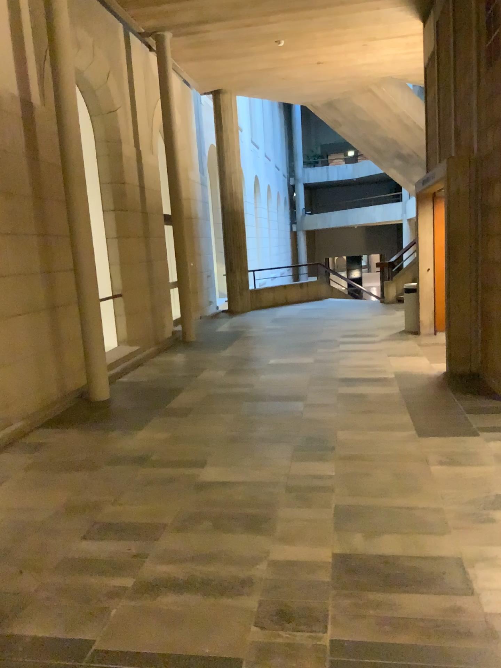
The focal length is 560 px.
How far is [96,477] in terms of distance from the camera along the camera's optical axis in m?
3.81

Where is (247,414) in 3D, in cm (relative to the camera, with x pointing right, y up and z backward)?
(-1, -78, -494)

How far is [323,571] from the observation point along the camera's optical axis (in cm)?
255

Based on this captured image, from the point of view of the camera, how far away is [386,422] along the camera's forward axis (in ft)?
14.7

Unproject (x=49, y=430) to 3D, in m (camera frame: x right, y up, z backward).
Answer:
(-1.76, -0.92, -4.92)

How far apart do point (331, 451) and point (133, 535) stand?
5.16 feet

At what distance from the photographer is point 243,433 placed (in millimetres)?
4492

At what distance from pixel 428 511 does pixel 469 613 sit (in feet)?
2.74

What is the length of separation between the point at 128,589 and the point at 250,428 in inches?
86.1

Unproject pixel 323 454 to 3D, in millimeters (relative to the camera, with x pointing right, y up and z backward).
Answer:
(524, -900, -3934)

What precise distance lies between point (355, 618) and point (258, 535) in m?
0.78

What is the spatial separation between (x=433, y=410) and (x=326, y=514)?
1.99m

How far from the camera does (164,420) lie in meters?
4.96

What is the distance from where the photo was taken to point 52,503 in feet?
11.3

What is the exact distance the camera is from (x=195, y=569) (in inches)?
104

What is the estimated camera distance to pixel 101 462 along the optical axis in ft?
13.4

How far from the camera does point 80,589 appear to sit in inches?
100

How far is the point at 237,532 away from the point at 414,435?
1.79 meters
